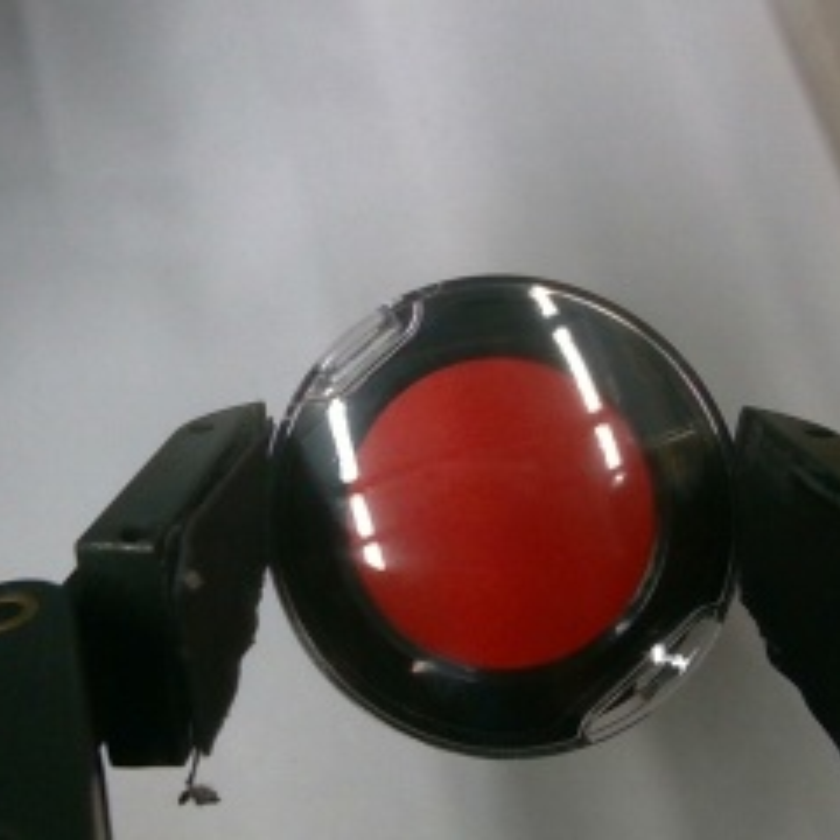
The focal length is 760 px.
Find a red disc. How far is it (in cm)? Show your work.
Location: (498, 495)
Endpoints: (485, 362), (518, 665)
Size in pixels = sqrt((518 - 485)^2 + (665 - 362)^2) = 305 px
True size ≈ 3.3 cm
Distance from the camera = focal length * true size / size in pixels = 760 * 3.3 / 305 = 8.2 cm
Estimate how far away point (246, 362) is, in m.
0.196
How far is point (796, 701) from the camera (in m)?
0.181
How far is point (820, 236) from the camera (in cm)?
20.6
